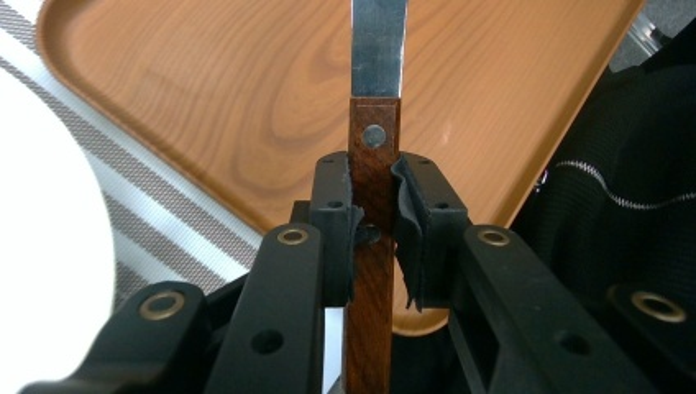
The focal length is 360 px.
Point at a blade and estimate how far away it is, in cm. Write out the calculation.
Location: (380, 84)
Edges: (352, 48), (402, 48)
Size in pixels = 402 - 352 = 50 px
Physical size ≈ 1.4 cm
Depth = focal length · physical size / size in pixels = 360 · 1.4 / 50 = 10.1 cm
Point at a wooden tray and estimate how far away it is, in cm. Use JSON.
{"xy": [215, 76], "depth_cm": 19.4}
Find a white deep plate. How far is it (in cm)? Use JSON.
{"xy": [56, 243], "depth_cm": 14.7}
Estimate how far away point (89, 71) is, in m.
0.18
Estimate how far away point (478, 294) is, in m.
0.07
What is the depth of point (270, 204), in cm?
19.4
